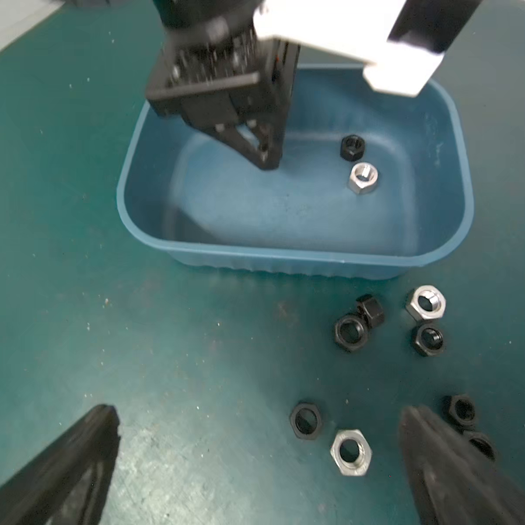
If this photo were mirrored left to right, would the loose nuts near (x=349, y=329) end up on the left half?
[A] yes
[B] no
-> A
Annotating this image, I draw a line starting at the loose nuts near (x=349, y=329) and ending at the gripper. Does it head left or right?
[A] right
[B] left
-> B
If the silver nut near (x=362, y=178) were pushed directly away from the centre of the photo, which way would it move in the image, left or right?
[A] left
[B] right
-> B
